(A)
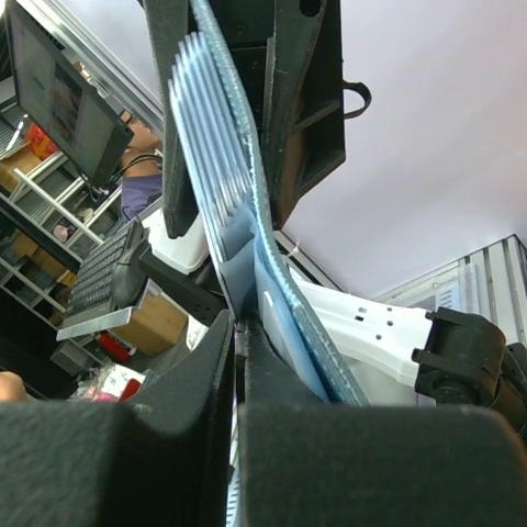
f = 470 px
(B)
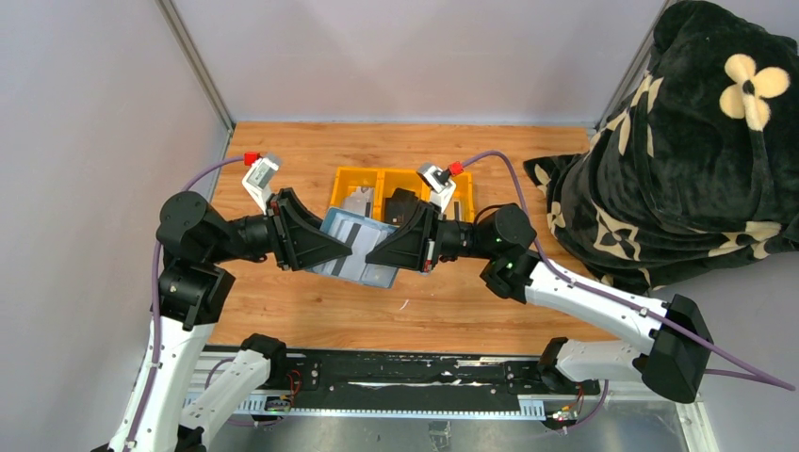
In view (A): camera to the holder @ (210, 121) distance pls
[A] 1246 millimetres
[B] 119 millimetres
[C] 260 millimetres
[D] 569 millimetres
B
